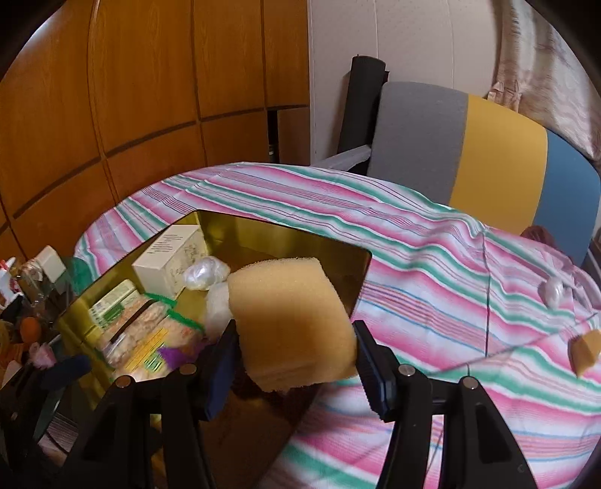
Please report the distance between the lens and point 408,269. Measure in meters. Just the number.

0.269

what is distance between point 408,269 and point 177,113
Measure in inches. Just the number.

33.5

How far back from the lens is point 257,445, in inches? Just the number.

4.2

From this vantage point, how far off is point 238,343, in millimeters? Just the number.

103

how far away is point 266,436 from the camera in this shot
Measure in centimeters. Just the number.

11.2

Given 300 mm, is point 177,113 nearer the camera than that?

no

